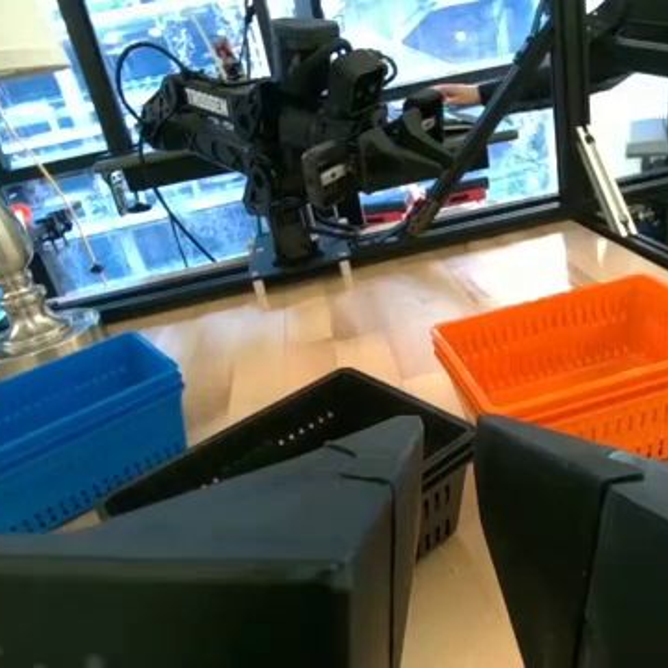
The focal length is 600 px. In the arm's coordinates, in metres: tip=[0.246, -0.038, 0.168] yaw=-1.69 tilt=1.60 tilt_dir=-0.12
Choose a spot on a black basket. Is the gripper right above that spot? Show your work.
Black basket: pixel (346, 401)
Where the gripper would land: below the picture
Offset right in the picture ≈ -0.056 m
Offset up in the picture ≈ 0.225 m
Picture right, in the arm's axes = (cos(yaw), sin(yaw)) = (cos(-1.69), sin(-1.69)) = (-0.119, -0.993)
Picture up, in the arm's axes = (-sin(yaw), cos(yaw)) = (0.993, -0.119)
Move = offset right × picture right + offset up × picture up = -0.056 × (-0.119, -0.993) + 0.225 × (0.993, -0.119) = (0.230, 0.029) m
Goal = tip + move = (0.246, -0.038) + (0.230, 0.029) = (0.476, -0.009) m
Distance to move = √(0.230² + 0.029²) = 0.232 m
Lined up (within 0.02 m)? 0.232 ≥ 0.02, so no
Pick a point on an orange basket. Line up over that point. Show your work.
Orange basket: pixel (557, 355)
Where the gripper would land: below the picture
Offset right in the picture ≈ 0.086 m
Offset up in the picture ≈ 0.303 m
Picture right, in the arm's axes = (cos(yaw), sin(yaw)) = (cos(-1.69), sin(-1.69)) = (-0.119, -0.993)
Picture up, in the arm's axes = (-sin(yaw), cos(yaw)) = (0.993, -0.119)
Move = offset right × picture right + offset up × picture up = 0.086 × (-0.119, -0.993) + 0.303 × (0.993, -0.119) = (0.291, -0.121) m
Goal = tip + move = (0.246, -0.038) + (0.291, -0.121) = (0.537, -0.159) m
Distance to move = √(0.291² + (-0.121)²) = 0.315 m
Already lined up (within 0.02 m)? 0.315 ≥ 0.02, so no
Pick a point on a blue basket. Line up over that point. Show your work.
Blue basket: pixel (38, 444)
Where the gripper would land: below the picture
Offset right in the picture ≈ -0.244 m
Offset up in the picture ≈ 0.222 m
Picture right, in the arm's axes = (cos(yaw), sin(yaw)) = (cos(-1.69), sin(-1.69)) = (-0.119, -0.993)
Picture up, in the arm's axes = (-sin(yaw), cos(yaw)) = (0.993, -0.119)
Move = offset right × picture right + offset up × picture up = -0.244 × (-0.119, -0.993) + 0.222 × (0.993, -0.119) = (0.249, 0.216) m
Goal = tip + move = (0.246, -0.038) + (0.249, 0.216) = (0.495, 0.178) m
Distance to move = √(0.249² + 0.216²) = 0.330 m
Already lined up (within 0.02 m)? 0.330 ≥ 0.02, so no
